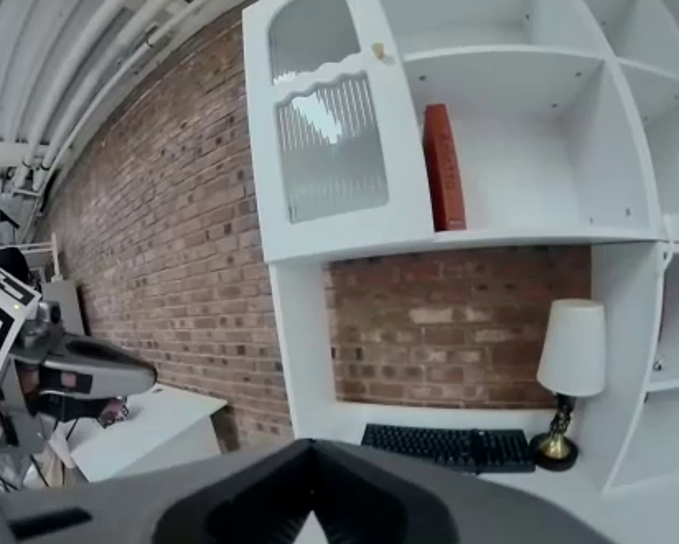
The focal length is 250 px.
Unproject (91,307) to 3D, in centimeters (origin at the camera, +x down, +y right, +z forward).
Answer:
(18.1, -187.5, 137.3)

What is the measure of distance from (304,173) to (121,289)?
1.46 meters

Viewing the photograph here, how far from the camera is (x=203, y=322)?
94.9cm

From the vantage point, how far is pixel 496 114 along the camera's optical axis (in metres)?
0.53

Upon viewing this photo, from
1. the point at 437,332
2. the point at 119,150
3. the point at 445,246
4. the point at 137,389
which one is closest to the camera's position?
the point at 137,389

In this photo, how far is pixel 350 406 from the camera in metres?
0.67

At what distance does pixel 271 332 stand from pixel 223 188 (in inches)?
22.17

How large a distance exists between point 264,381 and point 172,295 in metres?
0.60

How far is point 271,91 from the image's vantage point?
43.6 cm

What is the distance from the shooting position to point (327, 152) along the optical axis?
0.41 m

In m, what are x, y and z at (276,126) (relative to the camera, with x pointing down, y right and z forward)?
(-0.276, -0.113, 0.439)

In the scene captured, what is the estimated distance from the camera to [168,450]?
0.59 m

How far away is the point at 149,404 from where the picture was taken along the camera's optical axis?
2.782 feet

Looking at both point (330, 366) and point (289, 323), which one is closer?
point (289, 323)

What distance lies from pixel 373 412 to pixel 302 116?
2.430ft

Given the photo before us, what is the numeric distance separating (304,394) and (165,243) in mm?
965

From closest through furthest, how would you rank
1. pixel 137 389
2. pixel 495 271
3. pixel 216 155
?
pixel 137 389 < pixel 495 271 < pixel 216 155

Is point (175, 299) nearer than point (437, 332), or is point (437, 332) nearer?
point (437, 332)

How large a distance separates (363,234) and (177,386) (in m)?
1.28

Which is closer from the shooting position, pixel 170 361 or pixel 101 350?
pixel 101 350

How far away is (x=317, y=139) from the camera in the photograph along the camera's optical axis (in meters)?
0.42

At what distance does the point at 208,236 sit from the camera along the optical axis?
911mm

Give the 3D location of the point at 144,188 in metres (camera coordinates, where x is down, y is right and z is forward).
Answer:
(-0.459, -0.957, 1.044)
